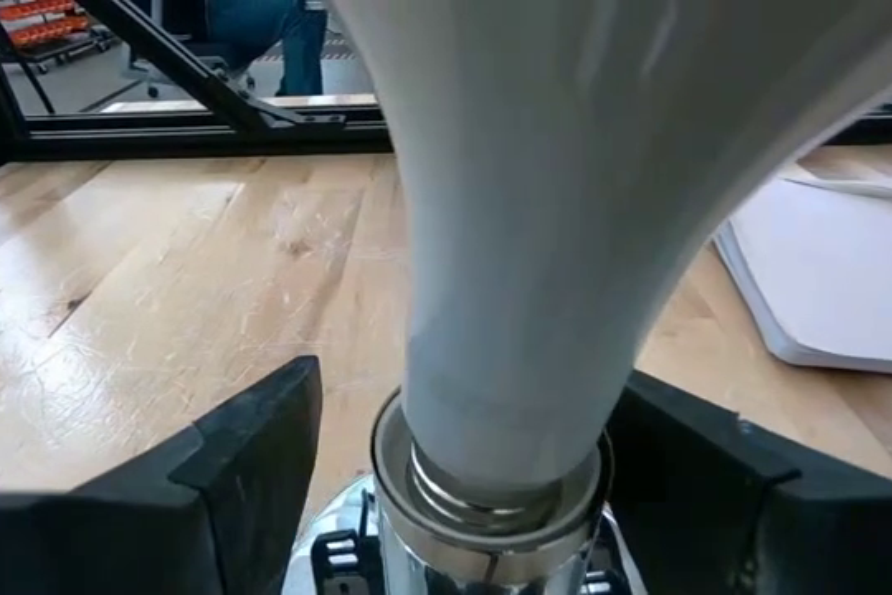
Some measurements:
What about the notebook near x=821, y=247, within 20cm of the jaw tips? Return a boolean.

false

